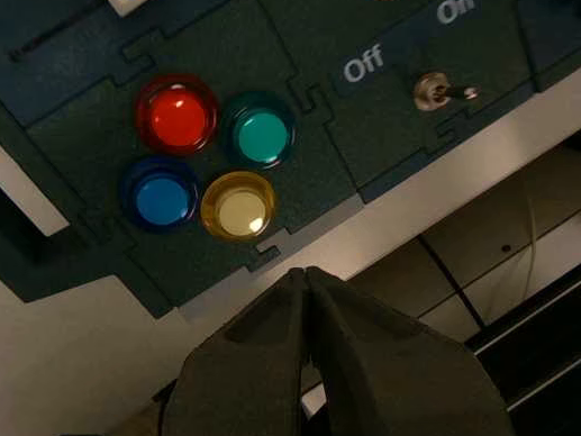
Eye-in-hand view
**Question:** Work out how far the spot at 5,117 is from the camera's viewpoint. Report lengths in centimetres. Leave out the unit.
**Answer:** 16.9

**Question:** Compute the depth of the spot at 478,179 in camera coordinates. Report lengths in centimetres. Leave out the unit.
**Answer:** 35.1

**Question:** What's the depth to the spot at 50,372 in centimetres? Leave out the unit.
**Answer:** 31.7

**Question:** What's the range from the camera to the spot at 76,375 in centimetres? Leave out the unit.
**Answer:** 32.4

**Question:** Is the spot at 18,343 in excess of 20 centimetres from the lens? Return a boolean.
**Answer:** True

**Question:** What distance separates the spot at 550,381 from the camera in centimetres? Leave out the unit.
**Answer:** 35.4

